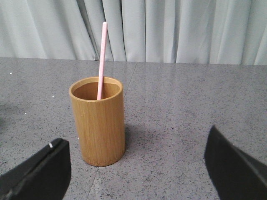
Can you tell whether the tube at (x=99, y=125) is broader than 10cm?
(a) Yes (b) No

(b) No

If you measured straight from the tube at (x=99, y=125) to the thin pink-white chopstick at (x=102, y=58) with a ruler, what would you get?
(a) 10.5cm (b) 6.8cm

(a) 10.5cm

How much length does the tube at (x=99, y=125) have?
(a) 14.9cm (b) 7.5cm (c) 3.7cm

(a) 14.9cm

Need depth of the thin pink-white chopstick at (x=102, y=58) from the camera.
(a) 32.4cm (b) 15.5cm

(a) 32.4cm

